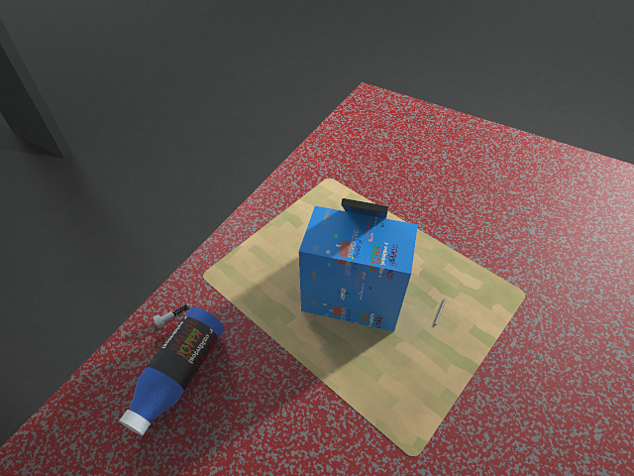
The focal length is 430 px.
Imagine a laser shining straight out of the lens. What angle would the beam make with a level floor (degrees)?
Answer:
50 degrees
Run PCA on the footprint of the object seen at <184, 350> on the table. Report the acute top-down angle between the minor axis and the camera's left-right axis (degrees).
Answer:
24 degrees
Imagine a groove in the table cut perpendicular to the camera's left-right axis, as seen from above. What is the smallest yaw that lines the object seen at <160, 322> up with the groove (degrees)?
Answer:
55 degrees
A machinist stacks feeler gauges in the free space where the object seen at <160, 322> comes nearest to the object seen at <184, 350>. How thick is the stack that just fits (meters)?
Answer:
0.019 m
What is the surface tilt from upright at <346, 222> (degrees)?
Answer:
90 degrees
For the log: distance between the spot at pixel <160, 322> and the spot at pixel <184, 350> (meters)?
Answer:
0.081 m
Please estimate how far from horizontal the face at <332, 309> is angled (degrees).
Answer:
90 degrees
